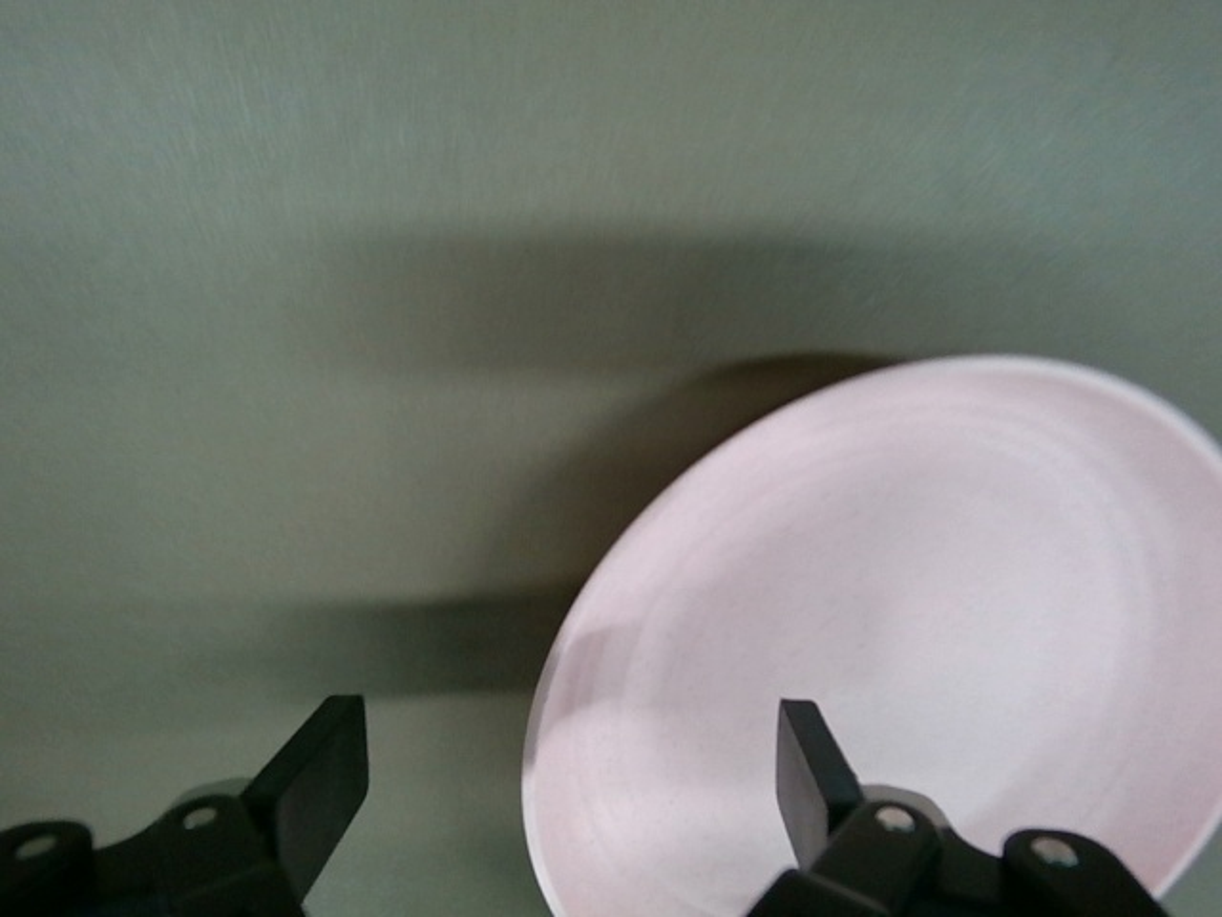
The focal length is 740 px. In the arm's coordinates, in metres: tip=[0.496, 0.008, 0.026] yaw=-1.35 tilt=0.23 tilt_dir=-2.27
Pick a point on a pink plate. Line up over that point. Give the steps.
Pink plate: at (917, 631)
Going straight down, the gripper lands at: (565, 710)
Error right in the picture ≈ 0.098 m
Error up in the picture ≈ 0.005 m
Picture right, in the arm's axes = (cos(yaw), sin(yaw)) = (cos(-1.35), sin(-1.35)) = (0.219, -0.976)
Picture up, in the arm's axes = (-sin(yaw), cos(yaw)) = (0.976, 0.219)
Move = error right · picture right + error up · picture up = 0.098 · (0.219, -0.976) + 0.005 · (0.976, 0.219) = (0.026, -0.095) m
New position = tip + move = (0.496, 0.008) + (0.026, -0.095) = (0.522, -0.087) m
Length of the move = √(0.026² + (-0.095)²) = 0.098 m
Lined up before moving (within 0.02 m)? 0.098 ≥ 0.02, so no
